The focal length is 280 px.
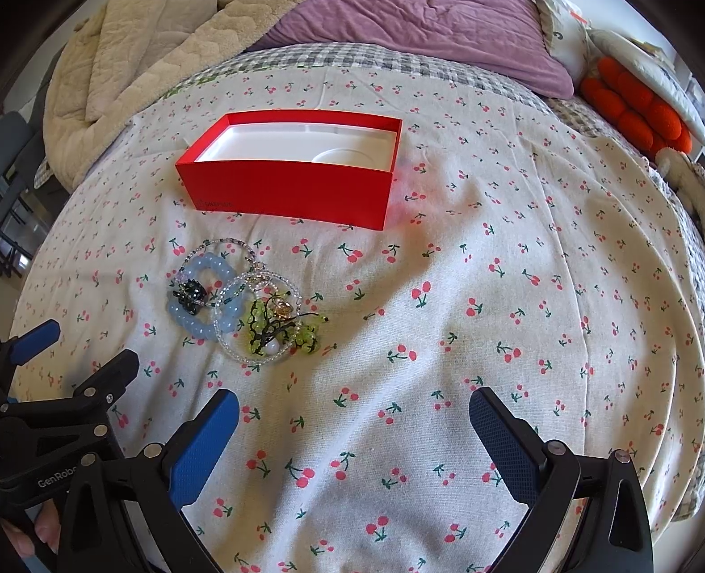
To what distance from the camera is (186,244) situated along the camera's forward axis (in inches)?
8.10

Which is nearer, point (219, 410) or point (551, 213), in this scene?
point (219, 410)

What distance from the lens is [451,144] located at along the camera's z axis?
0.270m

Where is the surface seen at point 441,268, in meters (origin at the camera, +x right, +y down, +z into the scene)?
(0.059, -0.012, 0.176)

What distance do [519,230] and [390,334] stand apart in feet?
0.525

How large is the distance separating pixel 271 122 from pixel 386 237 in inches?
6.53

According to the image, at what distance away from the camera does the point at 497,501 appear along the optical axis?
0.109 m

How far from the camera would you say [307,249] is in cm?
20.0

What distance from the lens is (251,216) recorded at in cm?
22.0

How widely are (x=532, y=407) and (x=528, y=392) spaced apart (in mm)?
11

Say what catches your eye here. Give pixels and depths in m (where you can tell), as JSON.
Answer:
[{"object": "small black clip", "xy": [189, 292], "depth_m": 0.181}, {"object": "open red box", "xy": [291, 189], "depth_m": 0.193}, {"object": "orange plush", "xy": [631, 109]}, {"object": "purple pillow", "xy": [425, 37]}, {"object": "pale blue bead bracelet", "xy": [206, 270]}, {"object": "beige quilted blanket", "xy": [130, 64]}]

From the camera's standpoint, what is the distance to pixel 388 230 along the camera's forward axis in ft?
0.693

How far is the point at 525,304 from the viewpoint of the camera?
0.178 meters

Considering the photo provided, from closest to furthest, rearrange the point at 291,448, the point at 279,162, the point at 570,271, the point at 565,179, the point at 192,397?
the point at 291,448
the point at 192,397
the point at 279,162
the point at 570,271
the point at 565,179

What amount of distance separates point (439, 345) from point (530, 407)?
7.7 centimetres

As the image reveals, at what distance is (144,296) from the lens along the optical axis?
180 millimetres

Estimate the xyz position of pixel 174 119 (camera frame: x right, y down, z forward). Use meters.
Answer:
(-0.302, -0.295, 0.334)

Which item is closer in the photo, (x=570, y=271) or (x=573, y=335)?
(x=573, y=335)
